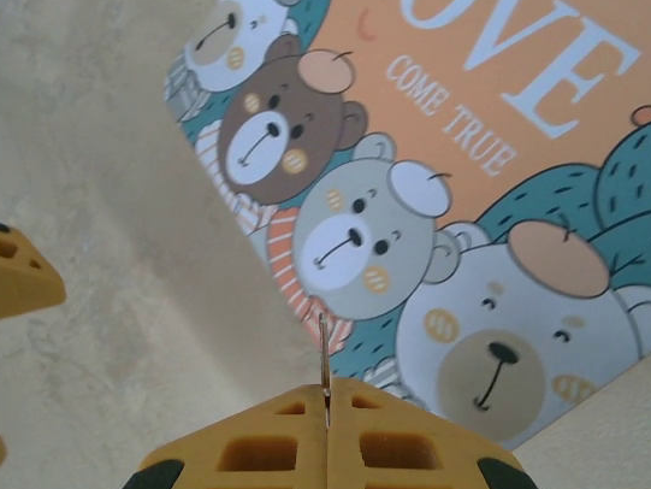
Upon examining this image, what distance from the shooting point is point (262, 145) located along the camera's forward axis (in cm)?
15.1

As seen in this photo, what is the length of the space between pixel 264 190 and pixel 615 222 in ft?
0.313

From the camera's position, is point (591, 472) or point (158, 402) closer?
point (591, 472)

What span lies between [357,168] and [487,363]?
0.199ft

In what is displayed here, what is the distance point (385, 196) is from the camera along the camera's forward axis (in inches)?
4.89

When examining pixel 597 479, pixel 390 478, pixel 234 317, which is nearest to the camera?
pixel 390 478

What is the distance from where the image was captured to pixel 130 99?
12.80 inches

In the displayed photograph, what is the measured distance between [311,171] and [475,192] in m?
0.050

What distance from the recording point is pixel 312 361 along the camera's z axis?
8.44 inches

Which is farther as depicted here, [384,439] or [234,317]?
[234,317]

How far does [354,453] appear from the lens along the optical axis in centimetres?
6.6

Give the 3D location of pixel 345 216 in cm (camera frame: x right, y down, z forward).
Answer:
(0.6, -0.8, 13.0)

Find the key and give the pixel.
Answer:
[324, 352]

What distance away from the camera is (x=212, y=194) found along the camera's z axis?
0.266 m

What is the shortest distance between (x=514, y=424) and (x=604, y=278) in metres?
0.036

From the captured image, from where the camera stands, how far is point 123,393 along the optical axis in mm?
284

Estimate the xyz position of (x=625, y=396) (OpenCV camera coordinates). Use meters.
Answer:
(0.096, 0.049, 0.149)

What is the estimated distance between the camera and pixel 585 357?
0.094m
